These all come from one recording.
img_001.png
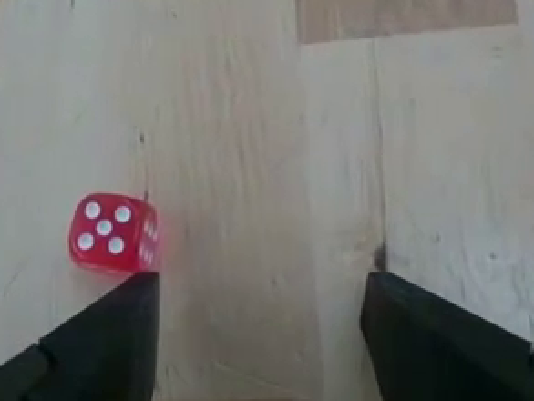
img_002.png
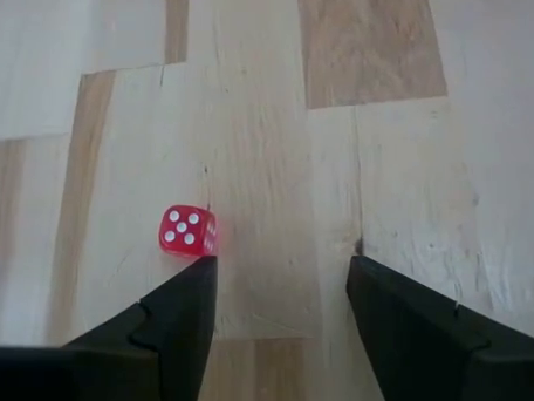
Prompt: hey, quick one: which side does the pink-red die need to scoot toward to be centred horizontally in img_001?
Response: Right.

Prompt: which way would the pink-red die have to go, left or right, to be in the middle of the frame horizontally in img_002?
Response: Right.

